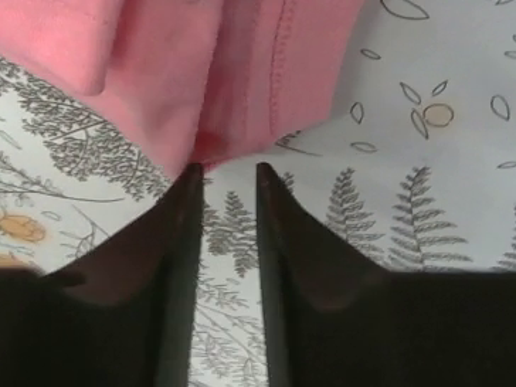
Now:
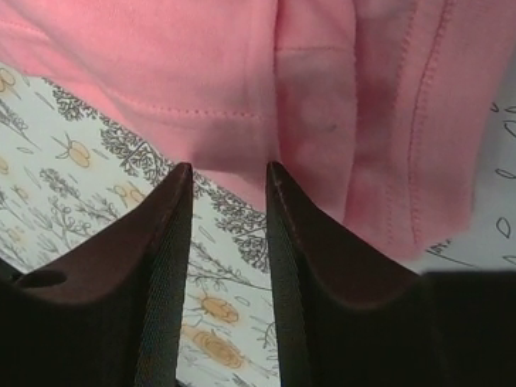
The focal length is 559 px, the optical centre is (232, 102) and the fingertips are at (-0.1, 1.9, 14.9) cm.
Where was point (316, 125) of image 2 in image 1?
out of view
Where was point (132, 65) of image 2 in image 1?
out of view
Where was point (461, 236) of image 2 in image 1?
[315, 125]
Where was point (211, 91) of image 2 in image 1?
out of view
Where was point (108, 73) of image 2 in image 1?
out of view
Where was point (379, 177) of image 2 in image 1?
[239, 63]
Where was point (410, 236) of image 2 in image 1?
[266, 127]
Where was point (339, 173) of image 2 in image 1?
[198, 62]
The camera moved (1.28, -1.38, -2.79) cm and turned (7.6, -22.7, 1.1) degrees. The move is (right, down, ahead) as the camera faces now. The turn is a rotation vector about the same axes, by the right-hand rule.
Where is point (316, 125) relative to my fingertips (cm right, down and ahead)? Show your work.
Same point in image 1: out of view, so can't triangulate
Depth ≈ 13.9 cm
Right of the camera = (x - centre x) · depth / focal length = (316 - 232) · 13.9 / 559 = 2.1 cm
Down from the camera = (y - centre y) · depth / focal length = (125 - 102) · 13.9 / 559 = 0.6 cm
Offset = (right, down, depth) - fingertips = (2.1, 0.6, 13.9) - (-0.1, 1.9, 14.9) = (2.2, -1.3, -1.0) cm
Between the fingers? maybe
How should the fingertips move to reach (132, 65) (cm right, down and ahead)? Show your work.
Same point in image 1: out of view, so can't triangulate
Depth ≈ 13.7 cm
Right of the camera = (x - centre x) · depth / focal length = (132 - 232) · 13.7 / 559 = -2.5 cm
Down from the camera = (y - centre y) · depth / focal length = (65 - 102) · 13.7 / 559 = -0.9 cm
Offset = (right, down, depth) - fingertips = (-2.5, -0.9, 13.7) - (-0.1, 1.9, 14.9) = (-2.4, -2.8, -1.2) cm
Between the fingers? no
